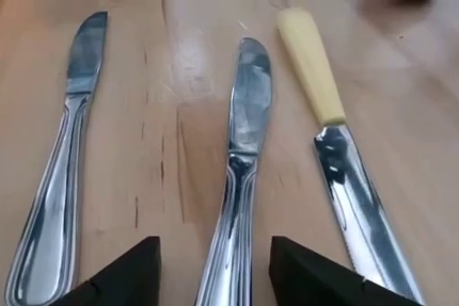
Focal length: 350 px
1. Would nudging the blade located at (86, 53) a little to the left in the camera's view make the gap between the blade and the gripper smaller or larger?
Larger
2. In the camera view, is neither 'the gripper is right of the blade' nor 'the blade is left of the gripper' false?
Yes
